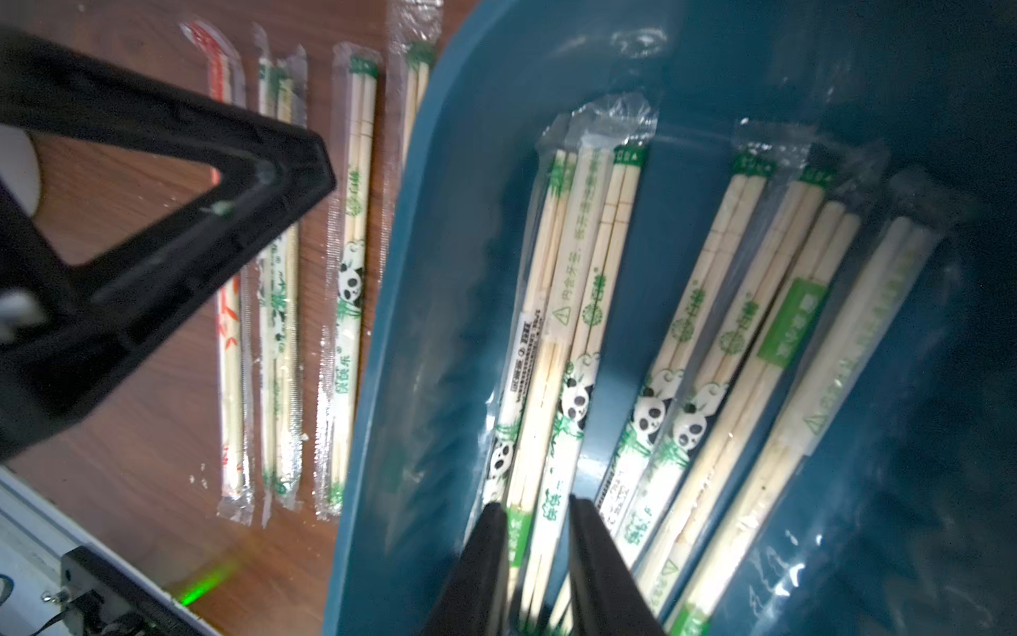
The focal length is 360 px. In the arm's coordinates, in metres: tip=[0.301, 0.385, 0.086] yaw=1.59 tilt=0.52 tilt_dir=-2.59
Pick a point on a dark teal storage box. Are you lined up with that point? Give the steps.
Dark teal storage box: at (909, 584)
Where the gripper would land: (567, 454)
Error right in the picture ~ 0.102 m
Error up in the picture ~ -0.018 m
Picture right, in the arm's axes = (cos(yaw), sin(yaw)) = (cos(1.59), sin(1.59)) = (-0.019, 1.000)
Picture up, in the arm's axes = (-sin(yaw), cos(yaw)) = (-1.000, -0.019)
Move = error right * picture right + error up * picture up = 0.102 * (-0.019, 1.000) + (-0.018) * (-1.000, -0.019) = (0.016, 0.102) m
Goal = tip + move = (0.301, 0.385) + (0.016, 0.102) = (0.317, 0.487) m
Length of the move = sqrt(0.016**2 + 0.102**2) = 0.103 m
Lined up (within 0.02 m)? 0.103 >= 0.02, so no
